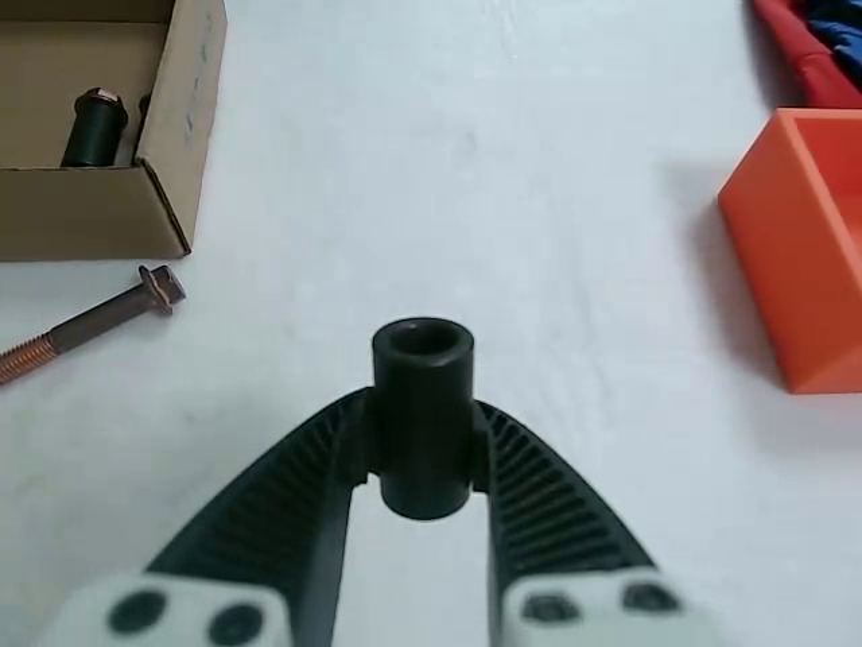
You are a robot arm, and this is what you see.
Input: Tell me the actual length of the upright black sleeve. I need it in m. Leave out the unit.
Output: 0.045
Input: need width of the upright black sleeve
I need it in m. Leave out the unit.
Output: 0.021
